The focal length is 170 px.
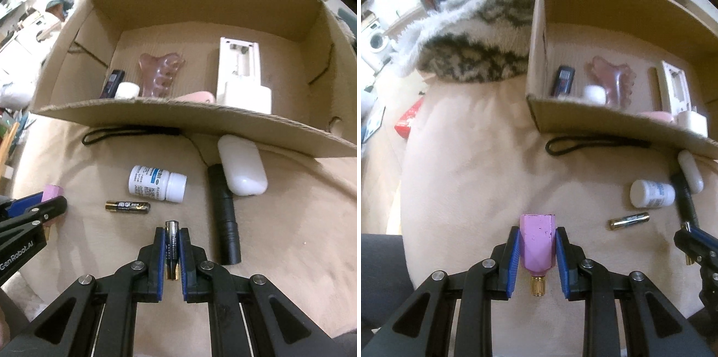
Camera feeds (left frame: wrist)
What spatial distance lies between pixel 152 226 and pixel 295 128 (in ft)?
0.457

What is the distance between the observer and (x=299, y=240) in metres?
0.125

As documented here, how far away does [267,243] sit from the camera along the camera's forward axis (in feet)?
0.430

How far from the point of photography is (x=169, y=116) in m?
0.120

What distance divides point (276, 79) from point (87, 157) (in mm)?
251

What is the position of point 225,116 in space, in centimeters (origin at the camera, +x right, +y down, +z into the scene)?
(2.9, -3.8, 9.5)

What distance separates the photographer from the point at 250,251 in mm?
132

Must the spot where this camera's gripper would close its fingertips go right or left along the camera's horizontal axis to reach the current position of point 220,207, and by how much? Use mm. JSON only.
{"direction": "right", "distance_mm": 40}

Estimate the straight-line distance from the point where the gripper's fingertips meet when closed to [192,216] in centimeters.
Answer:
3.0

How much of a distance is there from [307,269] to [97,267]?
0.715ft

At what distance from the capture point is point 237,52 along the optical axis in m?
0.147

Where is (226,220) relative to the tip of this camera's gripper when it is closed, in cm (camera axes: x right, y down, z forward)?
(4.4, -1.1, 1.0)

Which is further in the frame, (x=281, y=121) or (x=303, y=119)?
(x=303, y=119)

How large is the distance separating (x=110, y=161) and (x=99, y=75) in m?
0.133

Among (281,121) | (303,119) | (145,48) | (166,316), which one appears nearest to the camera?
(281,121)

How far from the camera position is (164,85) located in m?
0.183

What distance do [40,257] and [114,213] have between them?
0.149 m

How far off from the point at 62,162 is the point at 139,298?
0.205 meters

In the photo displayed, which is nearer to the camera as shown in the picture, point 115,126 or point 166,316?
point 166,316

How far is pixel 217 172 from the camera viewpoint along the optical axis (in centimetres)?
14.9

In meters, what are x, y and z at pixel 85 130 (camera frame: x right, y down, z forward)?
(-0.123, -0.067, 0.195)

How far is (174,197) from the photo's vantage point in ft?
0.482

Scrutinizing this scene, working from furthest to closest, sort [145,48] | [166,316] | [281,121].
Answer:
[145,48]
[166,316]
[281,121]

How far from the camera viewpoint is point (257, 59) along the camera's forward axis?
0.474 ft

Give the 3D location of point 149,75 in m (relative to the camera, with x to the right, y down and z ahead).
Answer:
(-0.035, -0.134, 0.186)

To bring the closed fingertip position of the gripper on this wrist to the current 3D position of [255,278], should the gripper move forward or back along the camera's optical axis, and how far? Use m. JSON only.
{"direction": "back", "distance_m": 0.065}

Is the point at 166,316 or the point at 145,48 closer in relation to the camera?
the point at 166,316
